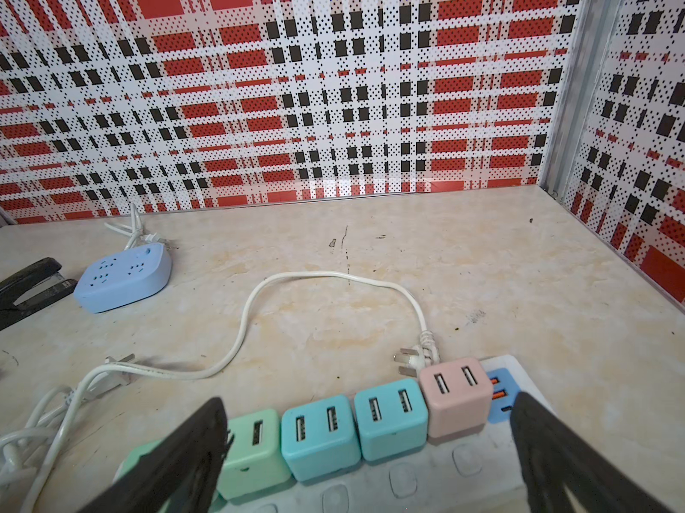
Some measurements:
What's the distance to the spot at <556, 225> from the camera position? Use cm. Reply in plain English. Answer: Relative to the camera, the spot at <556, 225> sits at a depth of 40.6 centimeters.
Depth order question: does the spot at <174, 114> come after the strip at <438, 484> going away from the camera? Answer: Yep
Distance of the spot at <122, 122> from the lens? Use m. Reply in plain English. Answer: The camera is separated from the spot at <122, 122> by 0.592 meters.
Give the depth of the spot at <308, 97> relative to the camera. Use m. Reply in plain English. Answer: From the viewpoint of this photo, the spot at <308, 97> is 0.537 meters away.
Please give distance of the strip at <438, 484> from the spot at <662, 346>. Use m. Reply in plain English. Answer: Taking depth into account, the strip at <438, 484> and the spot at <662, 346> are 0.248 meters apart.
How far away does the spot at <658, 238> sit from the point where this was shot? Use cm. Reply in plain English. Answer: The distance between the lens and the spot at <658, 238> is 34.7 centimeters.
